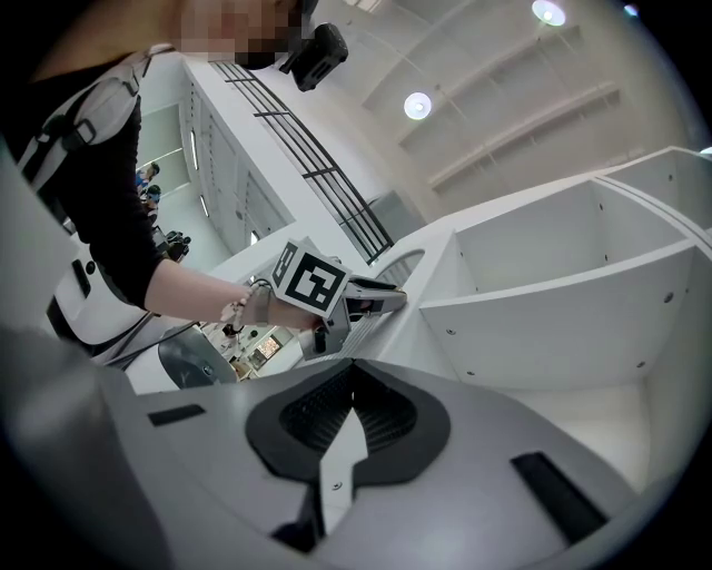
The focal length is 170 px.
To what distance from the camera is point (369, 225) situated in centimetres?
272.9

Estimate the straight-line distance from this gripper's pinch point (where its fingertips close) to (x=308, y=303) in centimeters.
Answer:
9.8

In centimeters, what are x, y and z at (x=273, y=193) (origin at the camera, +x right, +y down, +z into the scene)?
(-97.4, -99.7, 172.2)

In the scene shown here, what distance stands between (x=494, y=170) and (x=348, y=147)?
124.14 inches

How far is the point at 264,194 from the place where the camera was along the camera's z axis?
2.328 metres

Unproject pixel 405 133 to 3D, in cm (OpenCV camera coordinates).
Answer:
(106.7, -322.1, 296.7)

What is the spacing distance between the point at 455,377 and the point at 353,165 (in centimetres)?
368.6

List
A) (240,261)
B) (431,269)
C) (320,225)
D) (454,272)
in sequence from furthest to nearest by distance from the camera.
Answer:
(320,225), (240,261), (454,272), (431,269)

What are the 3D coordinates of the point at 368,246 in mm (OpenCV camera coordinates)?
(189, -526, 2696)

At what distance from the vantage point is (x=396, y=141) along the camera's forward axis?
333.6 centimetres

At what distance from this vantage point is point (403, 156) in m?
3.442

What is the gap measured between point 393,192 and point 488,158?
2240 millimetres

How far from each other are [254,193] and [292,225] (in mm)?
1646

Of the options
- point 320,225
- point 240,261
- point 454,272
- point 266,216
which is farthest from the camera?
point 266,216

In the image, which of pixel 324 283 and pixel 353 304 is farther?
pixel 353 304

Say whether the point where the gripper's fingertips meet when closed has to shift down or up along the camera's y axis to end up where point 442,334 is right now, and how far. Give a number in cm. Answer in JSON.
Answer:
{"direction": "down", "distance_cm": 4.1}

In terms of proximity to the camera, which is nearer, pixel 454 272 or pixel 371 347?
pixel 371 347

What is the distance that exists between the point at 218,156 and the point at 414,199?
424.0cm

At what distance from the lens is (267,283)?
21.8 centimetres

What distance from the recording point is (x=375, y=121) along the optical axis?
3156mm

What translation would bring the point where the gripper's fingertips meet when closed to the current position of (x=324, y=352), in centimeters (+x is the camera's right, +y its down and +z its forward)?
(-4.3, 5.8, 13.6)

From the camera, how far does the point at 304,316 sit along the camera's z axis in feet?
0.748

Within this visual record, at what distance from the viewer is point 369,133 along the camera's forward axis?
125.63 inches

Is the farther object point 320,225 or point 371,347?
point 320,225

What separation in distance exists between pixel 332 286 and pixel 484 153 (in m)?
4.440

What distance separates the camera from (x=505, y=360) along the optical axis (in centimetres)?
20.2

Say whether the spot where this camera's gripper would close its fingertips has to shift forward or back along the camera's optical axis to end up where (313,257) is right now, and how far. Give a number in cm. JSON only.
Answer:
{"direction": "forward", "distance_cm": 7.4}
